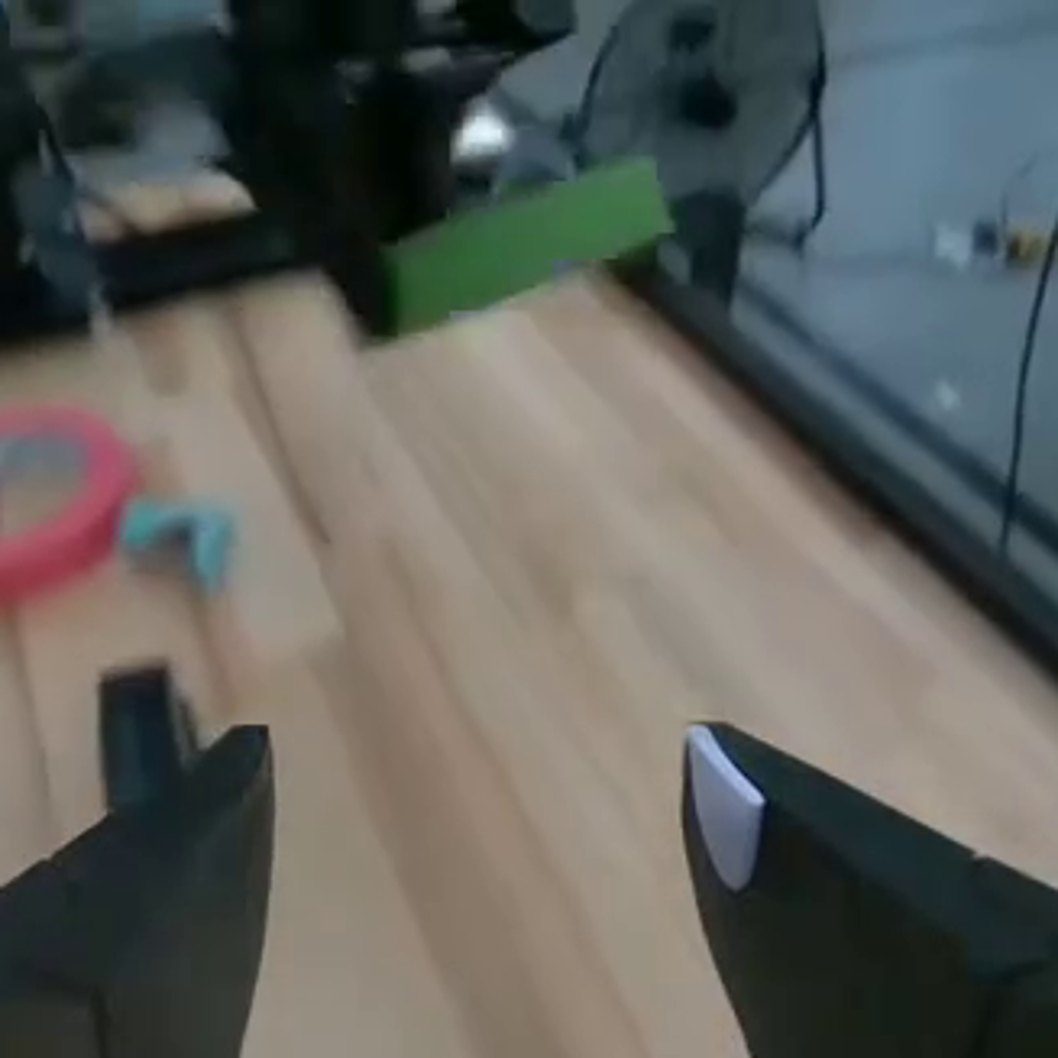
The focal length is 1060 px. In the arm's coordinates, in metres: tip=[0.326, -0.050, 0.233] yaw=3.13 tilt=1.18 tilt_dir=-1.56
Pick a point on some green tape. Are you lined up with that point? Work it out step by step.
Green tape: at (503, 247)
Spot straight below the gripper: below the image
Error right in the image ~ 0.020 m
Error up in the image ~ 0.232 m
Image right, in the arm's axes = (cos(yaw), sin(yaw)) = (cos(3.13), sin(3.13)) = (-1.000, 0.012)
Image up, in the arm's axes = (-sin(yaw), cos(yaw)) = (-0.012, -1.000)
Move = error right * image right + error up * image up = 0.020 * (-1.000, 0.012) + 0.232 * (-0.012, -1.000) = (-0.023, -0.232) m
Target = tip + move = (0.326, -0.050) + (-0.023, -0.232) = (0.303, -0.282) m
Length of the move = sqrt((-0.023)**2 + (-0.232)**2) = 0.233 m
Lined up (within 0.02 m)? 0.233 >= 0.02, so no
